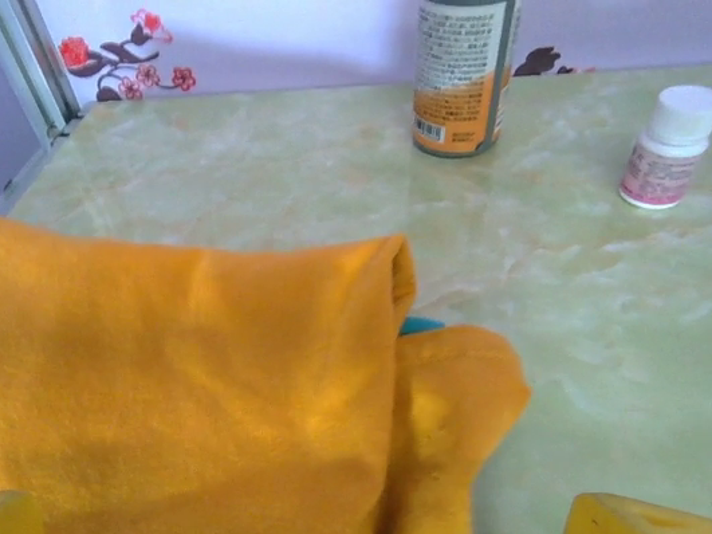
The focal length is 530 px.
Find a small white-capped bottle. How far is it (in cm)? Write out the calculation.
Pixel: (668, 150)
Endpoints: (642, 132), (699, 159)
Size in the image = sqrt((699 - 642)**2 + (159 - 132)**2) = 63 px
Physical size ~ 2.7 cm
Depth = focal length * physical size / size in the image = 530 * 2.7 / 63 = 22.7 cm
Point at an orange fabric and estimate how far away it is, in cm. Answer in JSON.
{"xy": [212, 416], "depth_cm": 14.0}
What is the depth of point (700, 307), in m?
0.217
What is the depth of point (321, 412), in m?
0.132
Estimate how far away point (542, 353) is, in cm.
21.1
